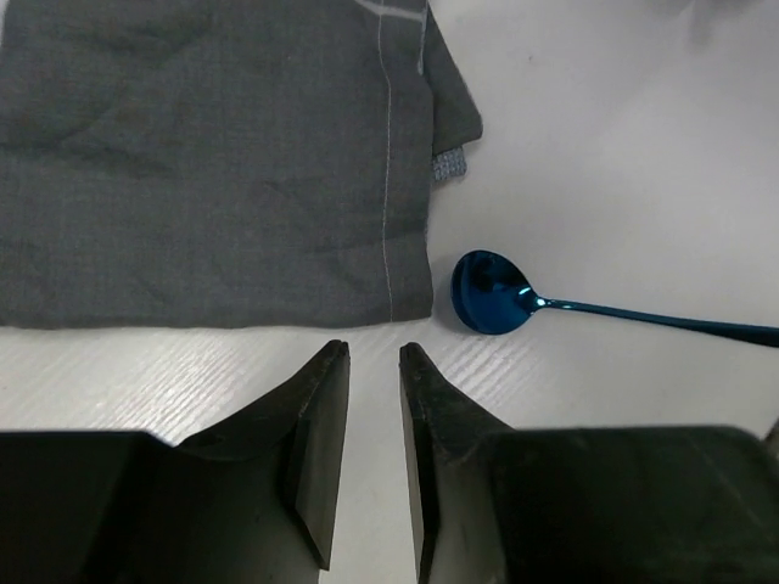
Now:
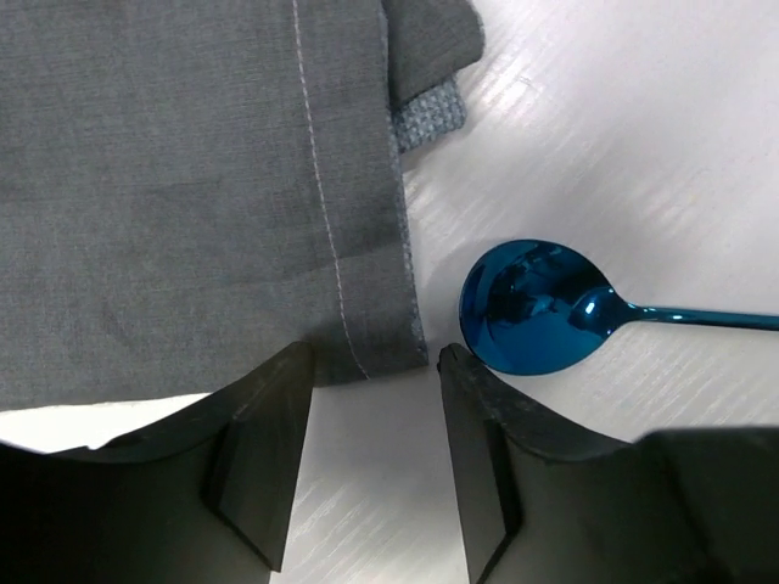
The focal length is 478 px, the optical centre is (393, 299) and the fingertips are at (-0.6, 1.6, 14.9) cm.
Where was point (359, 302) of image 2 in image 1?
[396, 267]
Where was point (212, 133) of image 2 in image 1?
[325, 150]
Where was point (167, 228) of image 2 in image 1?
[270, 209]
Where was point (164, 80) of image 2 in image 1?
[298, 117]
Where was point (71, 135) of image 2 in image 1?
[220, 139]
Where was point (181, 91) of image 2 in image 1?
[309, 124]
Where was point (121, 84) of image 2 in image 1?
[267, 114]
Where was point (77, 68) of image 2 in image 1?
[241, 100]
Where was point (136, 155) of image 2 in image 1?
[265, 157]
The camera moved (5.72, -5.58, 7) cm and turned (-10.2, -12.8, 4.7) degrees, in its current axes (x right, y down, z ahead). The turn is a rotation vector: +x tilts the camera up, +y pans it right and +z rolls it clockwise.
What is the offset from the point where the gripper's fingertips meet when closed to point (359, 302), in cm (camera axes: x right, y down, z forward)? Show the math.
Same point in image 1: (396, 267)
Lens distortion: small
With the camera's turn undone = (396, 267) rotated by (10.2, 12.8, -4.7) degrees = (500, 173)
Disparity in x = 500 − 359 = 141 px
Pixels from centre = 500 − 393 = 107 px
Depth = (focal length × move right − pixels from centre × move ahead) ÷ disparity = (478 × 5.72 − 107 × 7) ÷ 141 = (2734.16 − 749) ÷ 141 = 1985.16 ÷ 141 = 14.1 cm
Right of the camera = (x − centre x) × depth ÷ focal length = (359 − 393) × 14.1 ÷ 478 = -1.0 cm
Down from the camera = (y − centre y) × depth ÷ focal length = (302 − 299) × 14.1 ÷ 478 = 0.1 cm
From the fingertips = (right, down, depth) − fingertips = (-1.0, 0.1, 14.1) − (-0.6, 1.6, 14.9) = (-0.4, -1.5, -0.8) cm
Would the fingertips close on that exact spot? maybe
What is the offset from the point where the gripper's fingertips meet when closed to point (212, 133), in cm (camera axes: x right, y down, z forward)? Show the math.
Same point in image 1: (325, 150)
Lens distortion: small
With the camera's turn undone = (325, 150) rotated by (10.2, 12.8, -4.7) degrees = (415, 54)
Disparity in x = 415 − 212 = 203 px
Pixels from centre = 415 − 393 = 22 px
Depth = (focal length × move right − pixels from centre × move ahead) ÷ disparity = (478 × 5.72 − 22 × 7) ÷ 203 = (2734.16 − 154) ÷ 203 = 2580.16 ÷ 203 = 12.7 cm
Right of the camera = (x − centre x) × depth ÷ focal length = (212 − 393) × 12.7 ÷ 478 = -4.8 cm
Down from the camera = (y − centre y) × depth ÷ focal length = (133 − 299) × 12.7 ÷ 478 = -4.4 cm
From the fingertips = (right, down, depth) − fingertips = (-4.8, -4.4, 12.7) − (-0.6, 1.6, 14.9) = (-4.2, -6.0, -2.2) cm
Would the fingertips close on that exact spot? no
